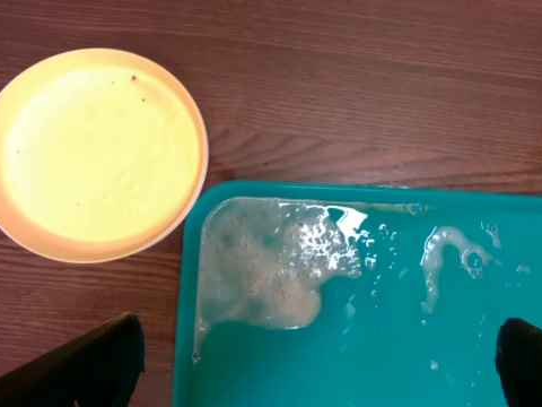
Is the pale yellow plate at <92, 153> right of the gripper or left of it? Left for the pale yellow plate at <92, 153>.
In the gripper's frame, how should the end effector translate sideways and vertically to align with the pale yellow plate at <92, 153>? Go 207 mm to the left and 31 mm down.
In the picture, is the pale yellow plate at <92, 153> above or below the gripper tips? In the picture, the pale yellow plate at <92, 153> is above the gripper tips.
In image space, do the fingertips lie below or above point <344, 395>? The fingertips appear above point <344, 395> in the image.
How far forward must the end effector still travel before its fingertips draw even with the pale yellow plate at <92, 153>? About 244 mm.
